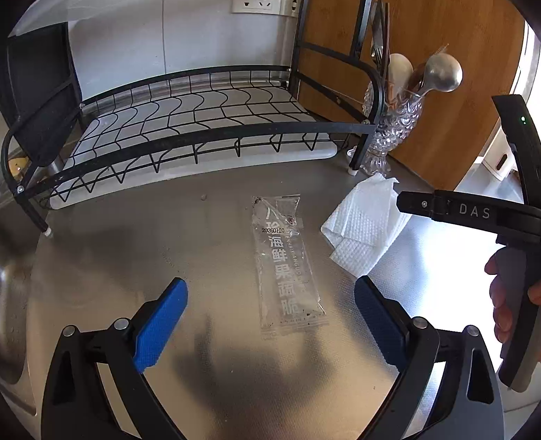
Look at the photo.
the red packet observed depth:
Not found
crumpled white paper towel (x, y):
<365, 224>
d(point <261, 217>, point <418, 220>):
20.0 centimeters
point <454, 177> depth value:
23.3 centimeters
